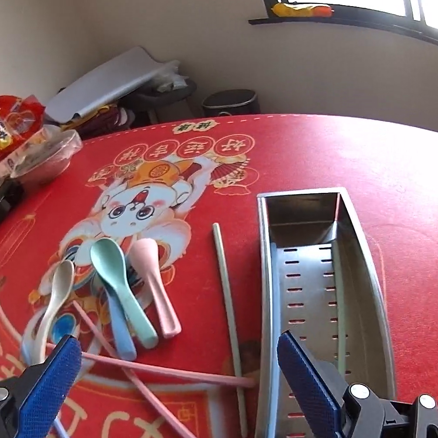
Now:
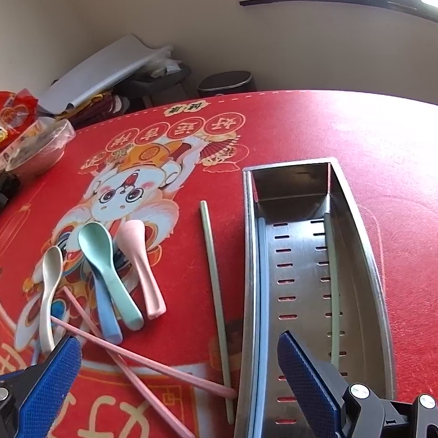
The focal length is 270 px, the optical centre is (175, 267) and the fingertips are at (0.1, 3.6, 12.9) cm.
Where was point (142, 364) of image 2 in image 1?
[157, 381]
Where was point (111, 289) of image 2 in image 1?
[125, 307]
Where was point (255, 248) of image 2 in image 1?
[270, 273]
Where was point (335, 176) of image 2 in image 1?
[343, 205]
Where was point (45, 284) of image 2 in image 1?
[52, 297]
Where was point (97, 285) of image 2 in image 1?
[111, 301]
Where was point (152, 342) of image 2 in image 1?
[167, 361]
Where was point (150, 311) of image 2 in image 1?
[166, 330]
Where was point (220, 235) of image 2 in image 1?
[233, 258]
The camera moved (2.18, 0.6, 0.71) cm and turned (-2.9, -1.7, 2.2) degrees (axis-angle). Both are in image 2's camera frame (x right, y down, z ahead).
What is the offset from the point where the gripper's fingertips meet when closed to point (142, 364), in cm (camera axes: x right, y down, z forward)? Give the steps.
In image 1: (157, 381)
Lens distortion: small
With the camera's turn undone = (157, 381) rotated by (2.9, 1.7, -2.2) degrees = (169, 366)
Disparity in x = 169 - 142 = 27 px
Pixels from centre = 169 - 175 = -6 px
Depth = (focal length * move right - pixels from centre * move ahead) / disparity = (270 * 2.18 - (-6) * 0.71) / 27 = (588.6 - (-4.26)) / 27 = 592.86 / 27 = 22.0 cm
Right of the camera ~ -2.9 cm
Down from the camera ~ 8.3 cm
Offset = (right, down, depth) - fingertips = (-2.9, 8.3, 22.0) - (0.1, 3.6, 12.9) = (-3.0, 4.7, 9.1) cm
If I closed now, would that point be between the fingertips? no
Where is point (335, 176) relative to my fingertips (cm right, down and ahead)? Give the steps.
In image 1: (343, 205)
Lens distortion: too large to triangulate
Depth ~ 20.5 cm
Right of the camera ~ 14.6 cm
Down from the camera ~ -8.4 cm
Offset = (right, down, depth) - fingertips = (14.6, -8.4, 20.5) - (0.1, 3.6, 12.9) = (14.5, -12.0, 7.6) cm
If I closed now, would that point be between the fingertips? no
